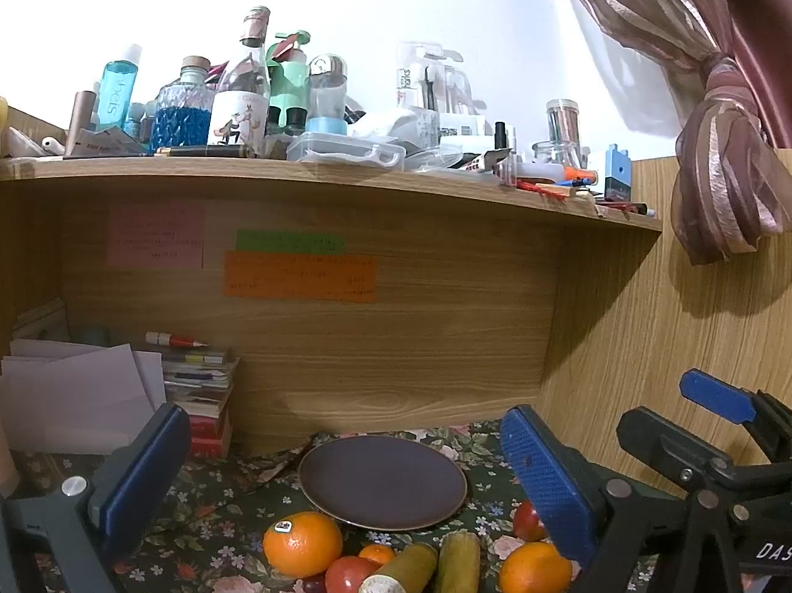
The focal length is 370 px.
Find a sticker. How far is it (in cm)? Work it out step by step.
Pixel: (273, 241)
Edge pixels: (236, 239), (344, 244)
Size in the image = sqrt((344 - 236)^2 + (244 - 239)^2) = 108 px
Real size: about 14.4 cm
Distance from the camera = focal length * real size / size in the image = 370 * 14.4 / 108 = 49.3 cm
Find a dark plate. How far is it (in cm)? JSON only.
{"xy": [394, 485], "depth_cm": 40.1}
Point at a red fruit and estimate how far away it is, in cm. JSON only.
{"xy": [347, 572], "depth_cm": 22.7}
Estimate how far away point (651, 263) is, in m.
0.354
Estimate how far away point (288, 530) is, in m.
0.253
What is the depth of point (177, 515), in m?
0.304
